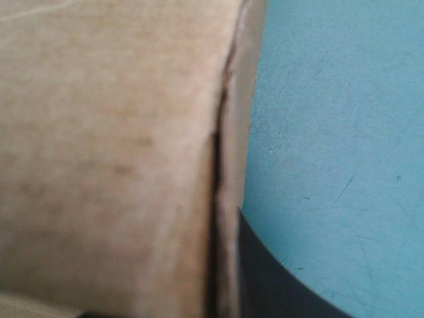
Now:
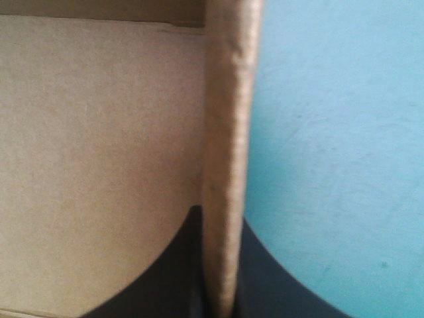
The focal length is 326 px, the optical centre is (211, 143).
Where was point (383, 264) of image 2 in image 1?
[398, 178]
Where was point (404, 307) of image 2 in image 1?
[419, 217]
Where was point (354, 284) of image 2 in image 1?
[373, 195]
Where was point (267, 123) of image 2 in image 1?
[300, 64]
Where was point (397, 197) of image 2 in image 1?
[404, 121]
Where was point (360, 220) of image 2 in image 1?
[375, 140]
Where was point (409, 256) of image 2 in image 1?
[418, 171]
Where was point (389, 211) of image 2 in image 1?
[399, 132]
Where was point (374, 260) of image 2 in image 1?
[389, 173]
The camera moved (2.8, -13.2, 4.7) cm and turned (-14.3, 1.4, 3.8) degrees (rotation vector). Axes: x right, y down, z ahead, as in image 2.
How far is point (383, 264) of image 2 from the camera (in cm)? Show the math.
In image 1: (398, 178)
Lens distortion: small
Corrected for the turn = (398, 178) rotated by (14.3, -1.4, -3.8) degrees = (388, 84)
Disparity in y = 84 - 264 = -180 px
Pixels from centre = 84 - 143 = -59 px
Depth = (focal length * move down - pixels from centre * move ahead) / disparity = (326 * (-13.2) - (-59) * 4.7) / (-180) = (-4303.2 - (-277.3)) / (-180) = -4025.9 / (-180) = 22.4 cm
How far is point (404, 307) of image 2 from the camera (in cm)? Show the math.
In image 1: (419, 217)
Lens distortion: small
Corrected for the turn = (419, 217) rotated by (14.3, -1.4, -3.8) degrees = (406, 121)
Disparity in y = 121 - 307 = -186 px
Pixels from centre = 121 - 143 = -22 px
Depth = (focal length * move down - pixels from centre * move ahead) / disparity = (326 * (-13.2) - (-22) * 4.7) / (-186) = (-4303.2 - (-103.4)) / (-186) = -4199.8 / (-186) = 22.6 cm
